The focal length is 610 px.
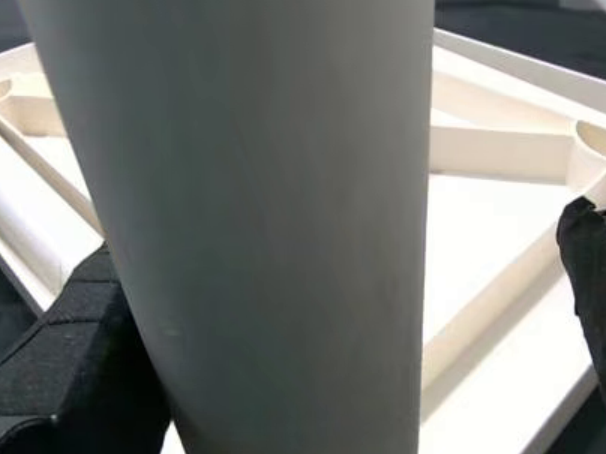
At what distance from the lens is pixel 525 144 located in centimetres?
34.2

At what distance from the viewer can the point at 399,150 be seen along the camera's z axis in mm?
61

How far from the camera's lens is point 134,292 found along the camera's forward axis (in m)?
0.066

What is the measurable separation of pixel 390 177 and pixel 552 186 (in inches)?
12.24

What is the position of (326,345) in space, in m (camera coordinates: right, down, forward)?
(0.002, 0.013, 0.066)

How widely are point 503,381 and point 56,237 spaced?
0.220 m

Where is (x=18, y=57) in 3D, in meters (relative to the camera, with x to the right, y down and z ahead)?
(-0.224, -0.134, 0.476)

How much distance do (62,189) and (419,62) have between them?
1.076 ft

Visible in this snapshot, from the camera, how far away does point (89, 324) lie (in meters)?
0.069

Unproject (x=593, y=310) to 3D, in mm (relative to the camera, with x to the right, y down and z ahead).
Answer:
(42, 12, 87)

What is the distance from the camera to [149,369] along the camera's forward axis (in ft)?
0.244

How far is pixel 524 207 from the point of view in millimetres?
329

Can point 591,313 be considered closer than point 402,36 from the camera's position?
No

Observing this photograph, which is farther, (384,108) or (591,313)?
(591,313)

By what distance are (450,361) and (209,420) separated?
0.194 metres

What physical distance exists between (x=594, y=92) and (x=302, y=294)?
0.373m

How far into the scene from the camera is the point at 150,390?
0.246 ft

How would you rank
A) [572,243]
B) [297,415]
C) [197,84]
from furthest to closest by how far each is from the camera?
[572,243], [297,415], [197,84]

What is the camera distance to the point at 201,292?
6.1 cm

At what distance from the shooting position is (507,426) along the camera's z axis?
8.82 inches

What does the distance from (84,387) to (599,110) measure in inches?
15.01

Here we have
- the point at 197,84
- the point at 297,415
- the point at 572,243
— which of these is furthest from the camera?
the point at 572,243

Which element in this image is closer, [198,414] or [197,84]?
[197,84]
